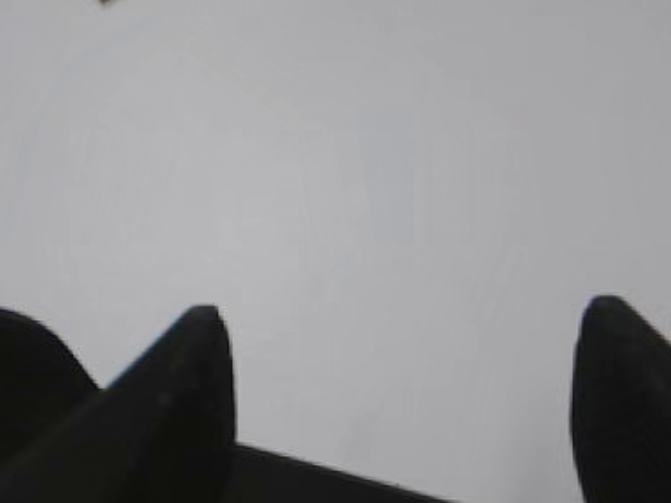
When the point at column 605, row 455 and the point at column 42, row 183 are compared by camera distance, the farther is the point at column 42, row 183.
The point at column 68, row 18 appears at a camera distance of 383 mm.
The distance from the camera to the point at column 637, row 15 is 370 mm.
By my estimate, the point at column 6, row 315 is 340 mm from the camera.
The depth at the point at column 392, row 360 is 323 mm.
The range from the camera to the point at column 467, row 247 is 336 mm.
